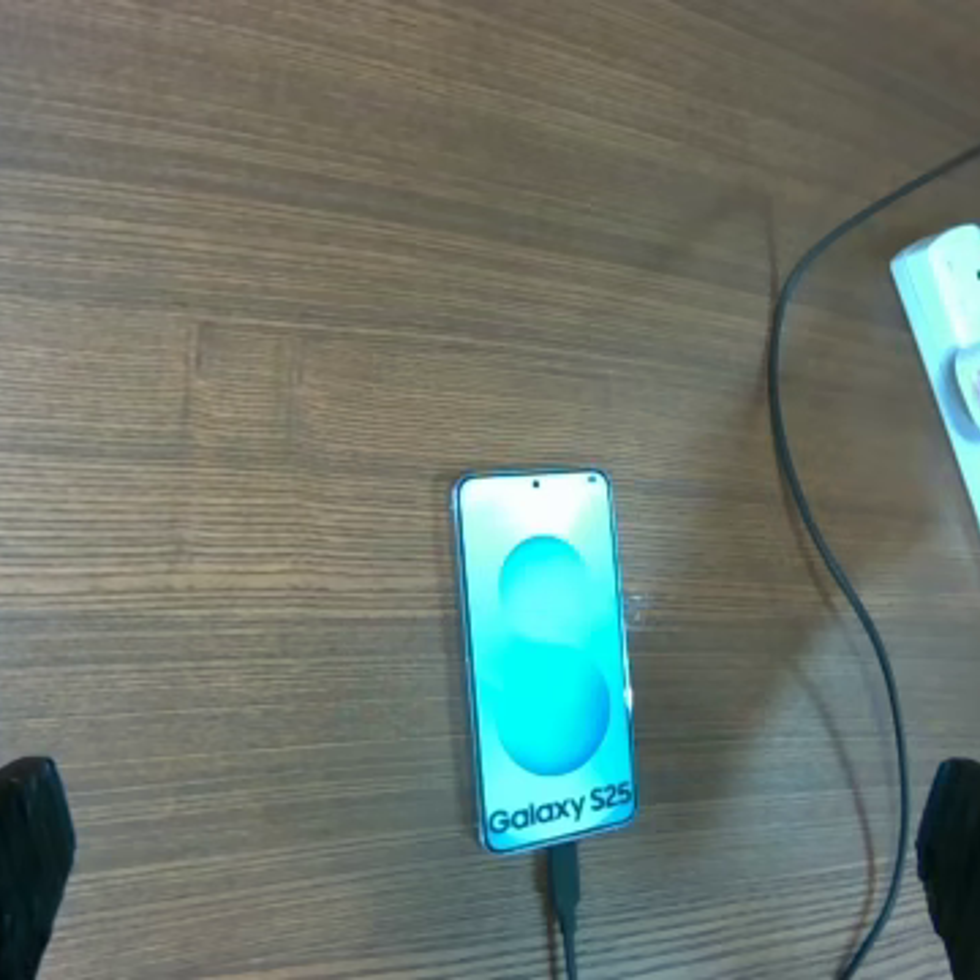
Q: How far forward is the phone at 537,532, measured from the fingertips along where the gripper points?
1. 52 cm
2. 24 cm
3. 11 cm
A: 2. 24 cm
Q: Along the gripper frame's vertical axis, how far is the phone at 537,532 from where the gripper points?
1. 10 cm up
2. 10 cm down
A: 2. 10 cm down
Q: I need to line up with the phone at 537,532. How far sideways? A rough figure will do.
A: 1 cm right
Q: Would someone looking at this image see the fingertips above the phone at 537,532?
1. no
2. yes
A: 1. no
